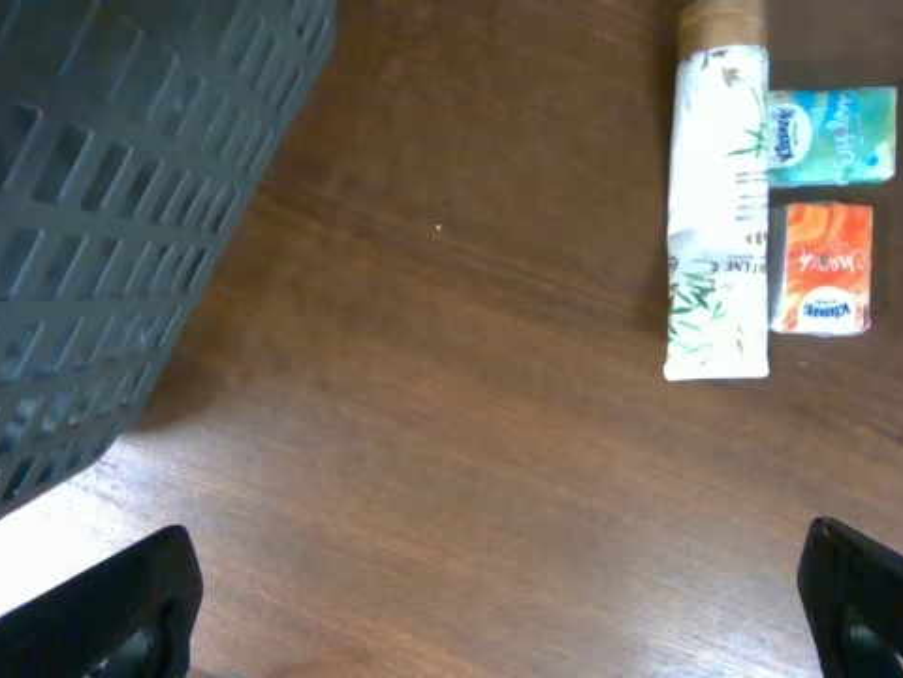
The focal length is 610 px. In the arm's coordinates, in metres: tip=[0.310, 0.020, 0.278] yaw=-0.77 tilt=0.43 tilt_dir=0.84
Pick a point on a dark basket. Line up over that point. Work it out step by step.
Dark basket: pixel (70, 245)
Where the gripper would land: (509, 382)
Offset right in the picture ≈ -0.162 m
Offset up in the picture ≈ 0.063 m
Picture right, in the arm's axes = (cos(yaw), sin(yaw)) = (cos(-0.77), sin(-0.77)) = (0.718, -0.696)
Picture up, in the arm's axes = (-sin(yaw), cos(yaw)) = (0.696, 0.718)
Move = offset right × picture right + offset up × picture up = -0.162 × (0.718, -0.696) + 0.063 × (0.696, 0.718) = (-0.072, 0.158) m
Goal = tip + move = (0.310, 0.020) + (-0.072, 0.158) = (0.238, 0.178) m
Distance to move = √((-0.072)² + 0.158²) = 0.174 m
Already lined up (within 0.02 m)? 0.174 ≥ 0.02, so no
